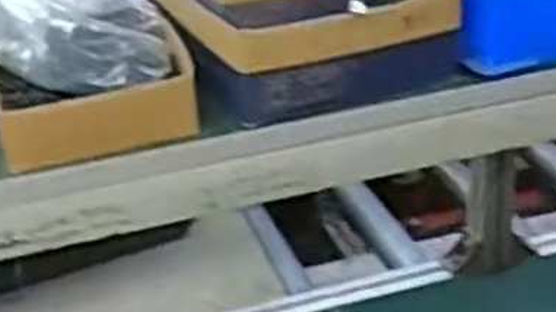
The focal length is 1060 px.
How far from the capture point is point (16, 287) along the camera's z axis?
1.336 metres

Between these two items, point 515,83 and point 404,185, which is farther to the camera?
point 404,185

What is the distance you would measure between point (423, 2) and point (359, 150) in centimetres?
11.9

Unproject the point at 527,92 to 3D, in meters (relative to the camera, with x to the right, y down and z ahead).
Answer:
(0.191, -0.049, 0.805)

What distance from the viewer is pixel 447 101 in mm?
785

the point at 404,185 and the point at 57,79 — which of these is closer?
the point at 57,79

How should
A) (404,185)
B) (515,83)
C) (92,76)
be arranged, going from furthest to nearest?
(404,185), (515,83), (92,76)

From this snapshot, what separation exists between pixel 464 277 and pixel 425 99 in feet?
1.808

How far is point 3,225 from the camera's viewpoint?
713 mm

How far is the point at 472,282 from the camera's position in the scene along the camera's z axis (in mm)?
1316

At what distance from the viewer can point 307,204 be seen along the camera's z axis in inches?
73.80

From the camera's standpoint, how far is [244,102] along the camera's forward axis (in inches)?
28.64

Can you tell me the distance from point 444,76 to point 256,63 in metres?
0.152

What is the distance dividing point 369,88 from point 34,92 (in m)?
0.241

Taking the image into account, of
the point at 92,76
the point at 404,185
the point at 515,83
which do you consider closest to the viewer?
the point at 92,76

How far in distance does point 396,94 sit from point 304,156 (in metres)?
0.082

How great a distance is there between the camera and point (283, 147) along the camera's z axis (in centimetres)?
74.6

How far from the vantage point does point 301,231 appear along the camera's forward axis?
1.868 metres

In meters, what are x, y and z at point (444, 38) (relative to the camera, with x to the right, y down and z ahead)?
(0.120, -0.085, 0.760)

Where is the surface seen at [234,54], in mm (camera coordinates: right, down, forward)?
(-29, -68, 714)

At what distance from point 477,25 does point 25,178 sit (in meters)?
0.336

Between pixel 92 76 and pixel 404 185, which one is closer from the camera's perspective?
pixel 92 76

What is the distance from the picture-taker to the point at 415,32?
745mm
